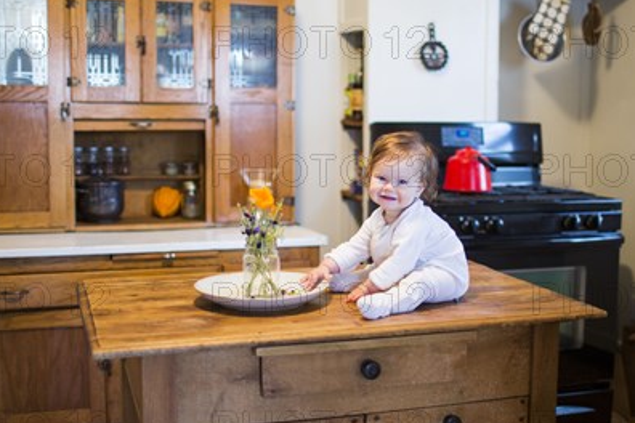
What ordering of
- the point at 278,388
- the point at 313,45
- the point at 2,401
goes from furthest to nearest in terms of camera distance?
the point at 313,45 > the point at 2,401 > the point at 278,388

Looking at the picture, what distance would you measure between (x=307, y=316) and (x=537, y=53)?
96.1 inches

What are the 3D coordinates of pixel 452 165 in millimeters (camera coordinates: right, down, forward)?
(556, -187, 3715)

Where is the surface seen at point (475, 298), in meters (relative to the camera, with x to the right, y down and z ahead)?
(0.39, 0.22, 2.25)

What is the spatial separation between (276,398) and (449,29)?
2359 mm

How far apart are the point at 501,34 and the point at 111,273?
218cm

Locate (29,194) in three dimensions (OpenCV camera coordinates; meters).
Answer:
(-1.10, -0.06, 3.55)

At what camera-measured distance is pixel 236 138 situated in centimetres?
376

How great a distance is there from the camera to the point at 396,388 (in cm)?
207

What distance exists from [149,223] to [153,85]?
0.57m

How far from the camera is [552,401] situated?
7.29 feet

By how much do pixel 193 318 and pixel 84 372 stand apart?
150cm

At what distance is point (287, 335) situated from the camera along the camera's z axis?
192 cm

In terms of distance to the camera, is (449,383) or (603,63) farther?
(603,63)

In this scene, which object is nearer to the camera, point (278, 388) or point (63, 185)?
point (278, 388)

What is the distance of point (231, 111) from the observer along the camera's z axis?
373 cm

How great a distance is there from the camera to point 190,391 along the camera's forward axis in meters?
1.95

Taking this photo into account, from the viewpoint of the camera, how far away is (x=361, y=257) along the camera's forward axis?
233cm

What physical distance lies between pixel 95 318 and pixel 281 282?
463 mm

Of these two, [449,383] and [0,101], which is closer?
[449,383]

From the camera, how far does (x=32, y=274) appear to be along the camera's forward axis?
3.29 metres

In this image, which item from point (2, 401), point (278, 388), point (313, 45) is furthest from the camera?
point (313, 45)

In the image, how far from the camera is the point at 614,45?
4381mm
